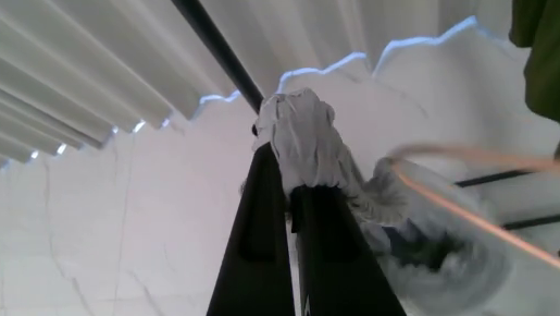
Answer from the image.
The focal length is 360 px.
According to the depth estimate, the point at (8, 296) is 1.55 m from the camera.
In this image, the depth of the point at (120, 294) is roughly 1.36 m.
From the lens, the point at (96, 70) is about 1.26 m away.
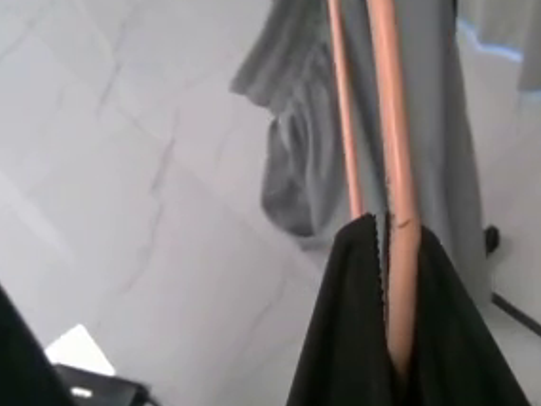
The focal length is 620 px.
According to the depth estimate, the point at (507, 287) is 1.21 m from the camera.
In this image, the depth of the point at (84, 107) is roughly 1.84 m.
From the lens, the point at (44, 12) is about 2.18 m away.
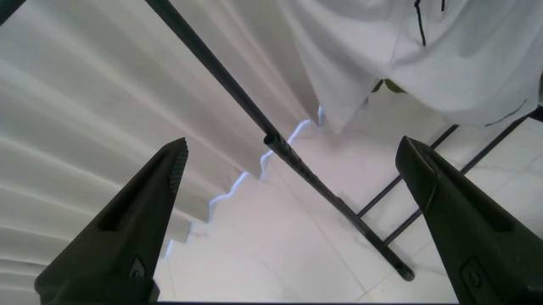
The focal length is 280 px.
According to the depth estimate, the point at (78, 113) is 0.92 m from the camera.
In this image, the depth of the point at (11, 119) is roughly 0.83 m.
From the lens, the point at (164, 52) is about 0.95 m away.
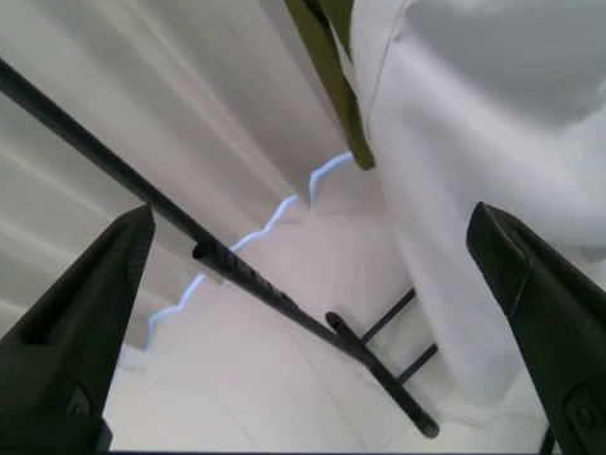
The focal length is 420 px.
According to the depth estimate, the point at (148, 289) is 1.41 m from the camera.
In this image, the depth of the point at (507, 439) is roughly 0.92 m.
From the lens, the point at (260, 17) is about 1.04 m away.
